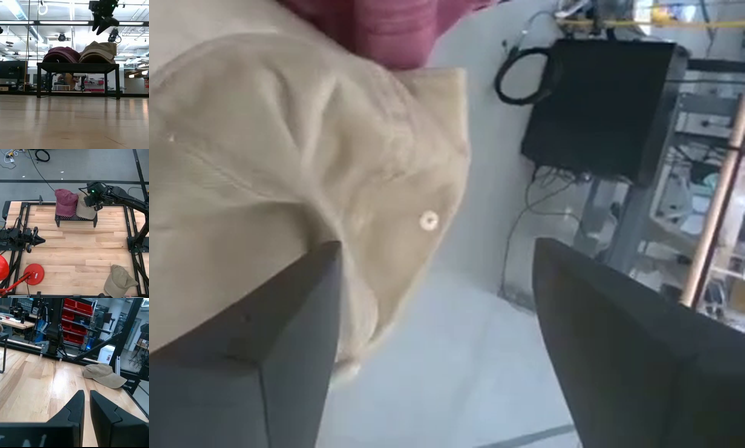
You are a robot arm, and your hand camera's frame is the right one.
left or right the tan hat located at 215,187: Left.
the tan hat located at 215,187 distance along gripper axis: 24 mm.
